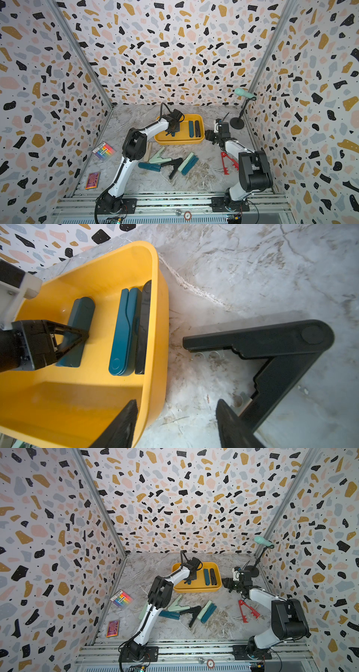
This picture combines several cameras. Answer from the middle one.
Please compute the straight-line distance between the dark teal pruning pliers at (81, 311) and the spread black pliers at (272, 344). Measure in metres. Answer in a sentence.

The actual distance between the dark teal pruning pliers at (81, 311) and the spread black pliers at (272, 344) is close to 0.32 m.

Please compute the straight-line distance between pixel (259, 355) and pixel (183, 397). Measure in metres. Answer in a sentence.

The actual distance between pixel (259, 355) and pixel (183, 397) is close to 0.10 m.

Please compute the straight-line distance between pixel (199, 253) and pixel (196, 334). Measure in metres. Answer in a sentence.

The actual distance between pixel (199, 253) and pixel (196, 334) is close to 0.14 m.

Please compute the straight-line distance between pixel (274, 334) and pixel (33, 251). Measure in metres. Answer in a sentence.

The actual distance between pixel (274, 334) and pixel (33, 251) is close to 0.73 m.

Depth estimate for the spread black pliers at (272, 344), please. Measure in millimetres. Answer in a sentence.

The camera sees the spread black pliers at (272, 344) at a depth of 125 mm.

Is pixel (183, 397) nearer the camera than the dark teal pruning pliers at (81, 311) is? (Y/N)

Y

